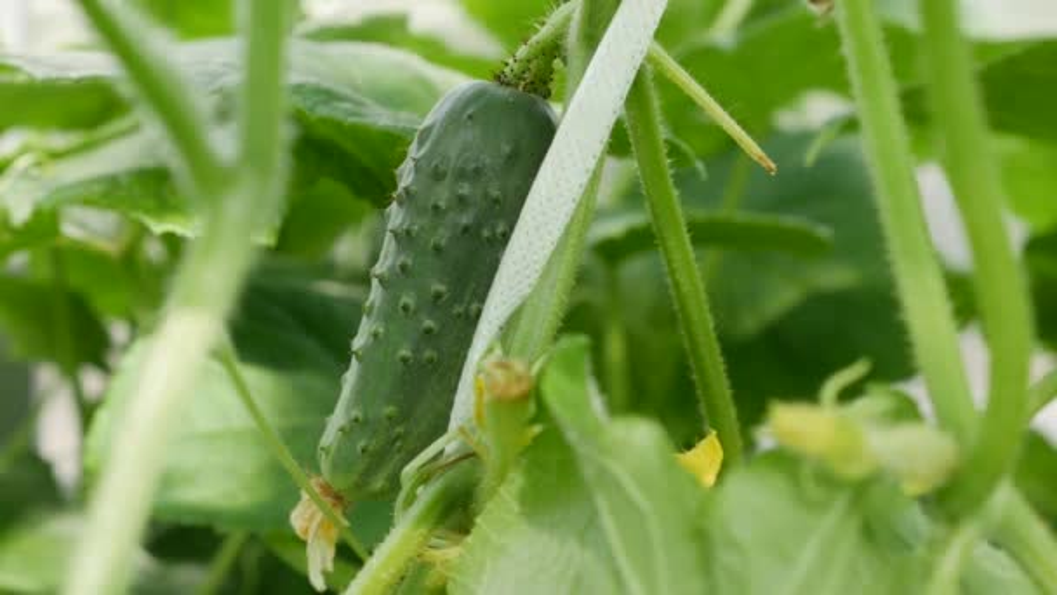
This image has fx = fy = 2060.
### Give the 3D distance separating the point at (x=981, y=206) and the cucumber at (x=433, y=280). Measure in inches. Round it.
Roughly 6 inches in a straight line.

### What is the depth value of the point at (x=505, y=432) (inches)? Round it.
17 inches.

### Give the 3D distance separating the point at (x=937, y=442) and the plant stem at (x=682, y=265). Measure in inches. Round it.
Roughly 4 inches in a straight line.

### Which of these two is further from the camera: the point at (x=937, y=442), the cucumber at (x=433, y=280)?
the cucumber at (x=433, y=280)

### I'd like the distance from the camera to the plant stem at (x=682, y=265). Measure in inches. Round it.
Looks like 20 inches.

